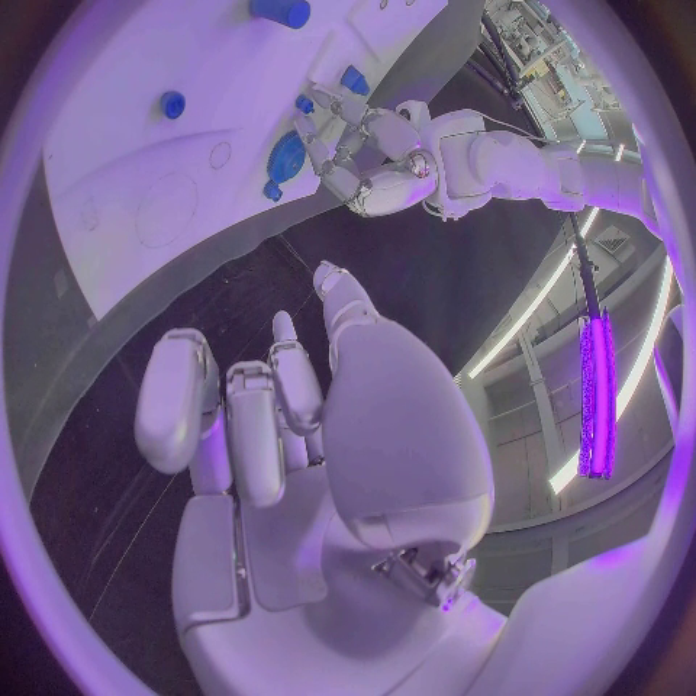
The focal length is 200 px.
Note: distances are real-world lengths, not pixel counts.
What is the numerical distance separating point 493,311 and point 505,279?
6.34 inches

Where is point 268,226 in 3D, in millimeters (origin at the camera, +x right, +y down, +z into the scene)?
(-133, -177, 321)

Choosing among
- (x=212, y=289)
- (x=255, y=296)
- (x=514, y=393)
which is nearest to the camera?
(x=212, y=289)

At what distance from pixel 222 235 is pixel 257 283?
509mm

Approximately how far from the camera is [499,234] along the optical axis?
0.71 meters

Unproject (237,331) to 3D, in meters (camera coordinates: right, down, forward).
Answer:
(-0.370, -0.046, 0.639)

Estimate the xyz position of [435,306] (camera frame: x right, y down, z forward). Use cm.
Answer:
(50.1, -17.5, 96.8)

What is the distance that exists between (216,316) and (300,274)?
1.457 ft

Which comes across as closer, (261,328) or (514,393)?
(261,328)

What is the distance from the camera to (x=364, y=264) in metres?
0.93

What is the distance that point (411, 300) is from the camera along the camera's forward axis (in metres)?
0.98

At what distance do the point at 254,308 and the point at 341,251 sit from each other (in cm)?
47.0

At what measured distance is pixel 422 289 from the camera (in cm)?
94.0

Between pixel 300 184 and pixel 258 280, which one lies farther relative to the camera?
pixel 258 280

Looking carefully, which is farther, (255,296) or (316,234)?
(316,234)

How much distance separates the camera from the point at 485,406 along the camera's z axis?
2.14m

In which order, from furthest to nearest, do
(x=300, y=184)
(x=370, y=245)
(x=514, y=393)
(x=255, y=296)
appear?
(x=514, y=393)
(x=370, y=245)
(x=255, y=296)
(x=300, y=184)

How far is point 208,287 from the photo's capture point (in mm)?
532

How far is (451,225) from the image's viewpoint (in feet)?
2.48

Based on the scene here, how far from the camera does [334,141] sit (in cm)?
27.0

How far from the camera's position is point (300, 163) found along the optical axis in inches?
8.65

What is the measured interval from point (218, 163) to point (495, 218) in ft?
3.51

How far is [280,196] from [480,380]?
2.92 meters
